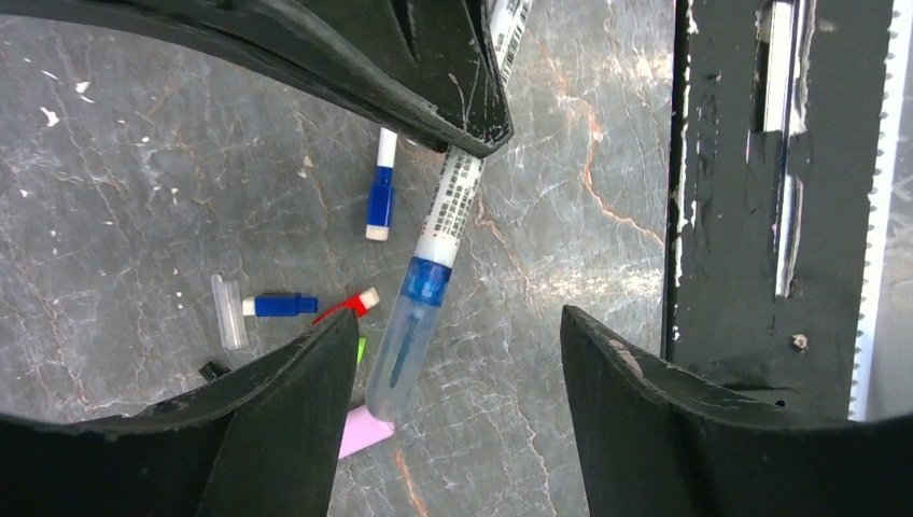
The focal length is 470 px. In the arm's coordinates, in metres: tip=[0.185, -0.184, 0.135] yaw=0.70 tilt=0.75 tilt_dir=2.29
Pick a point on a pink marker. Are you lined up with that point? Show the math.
Pink marker: at (366, 431)
Spot straight below the gripper: (462, 262)
Error right in the picture ≈ -0.057 m
Error up in the picture ≈ -0.097 m
Picture right, in the arm's axes = (cos(yaw), sin(yaw)) = (cos(0.70), sin(0.70)) = (0.765, 0.644)
Picture up, in the arm's axes = (-sin(yaw), cos(yaw)) = (-0.644, 0.765)
Move = error right × picture right + error up × picture up = -0.057 × (0.765, 0.644) + (-0.097) × (-0.644, 0.765) = (0.019, -0.111) m
Goal = tip + move = (0.185, -0.184) + (0.019, -0.111) = (0.204, -0.295) m
Distance to move = √(0.019² + (-0.111)²) = 0.113 m
Lined up (within 0.02 m)? 0.113 ≥ 0.02, so no
